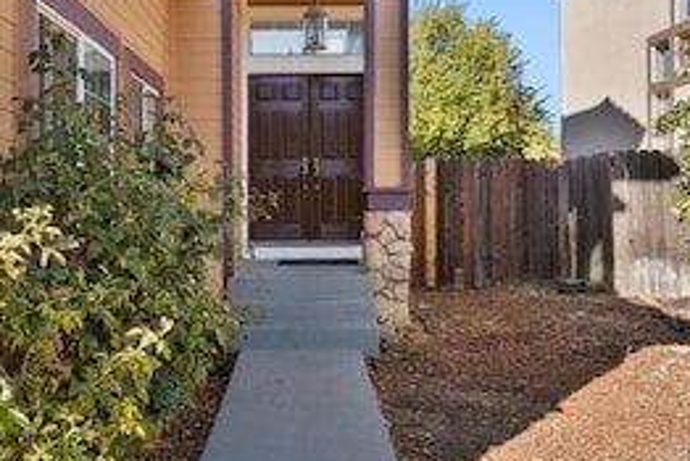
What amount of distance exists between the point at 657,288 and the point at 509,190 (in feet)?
7.36

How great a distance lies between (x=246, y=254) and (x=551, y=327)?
10.8 ft

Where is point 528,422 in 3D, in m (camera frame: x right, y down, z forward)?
(1.17, 1.24, 5.21)

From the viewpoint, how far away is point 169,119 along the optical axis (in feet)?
14.2

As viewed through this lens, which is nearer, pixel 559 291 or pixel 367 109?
pixel 367 109

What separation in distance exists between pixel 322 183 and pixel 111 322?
263 inches

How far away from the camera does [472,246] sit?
10.7 m

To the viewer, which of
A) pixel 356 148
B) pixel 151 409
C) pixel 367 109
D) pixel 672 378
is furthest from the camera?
pixel 356 148

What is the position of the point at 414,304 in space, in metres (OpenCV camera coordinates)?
(0.80, 0.86, 9.37)

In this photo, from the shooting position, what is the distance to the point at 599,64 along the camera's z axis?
13644mm

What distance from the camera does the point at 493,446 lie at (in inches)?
188

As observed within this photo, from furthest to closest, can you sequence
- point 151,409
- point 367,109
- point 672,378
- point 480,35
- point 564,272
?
point 480,35
point 564,272
point 367,109
point 672,378
point 151,409

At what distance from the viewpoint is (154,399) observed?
4.28 m

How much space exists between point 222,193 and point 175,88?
11.4 ft

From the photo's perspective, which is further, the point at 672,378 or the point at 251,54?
the point at 251,54

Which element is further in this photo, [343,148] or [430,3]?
[430,3]

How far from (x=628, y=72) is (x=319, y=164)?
233 inches

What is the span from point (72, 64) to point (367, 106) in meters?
3.63

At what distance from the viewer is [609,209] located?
10390mm

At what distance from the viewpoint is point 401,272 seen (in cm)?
760

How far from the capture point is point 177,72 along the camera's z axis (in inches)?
304

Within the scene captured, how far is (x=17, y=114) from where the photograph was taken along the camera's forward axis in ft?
12.5

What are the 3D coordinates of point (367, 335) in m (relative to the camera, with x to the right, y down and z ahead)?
(0.17, 0.88, 6.67)
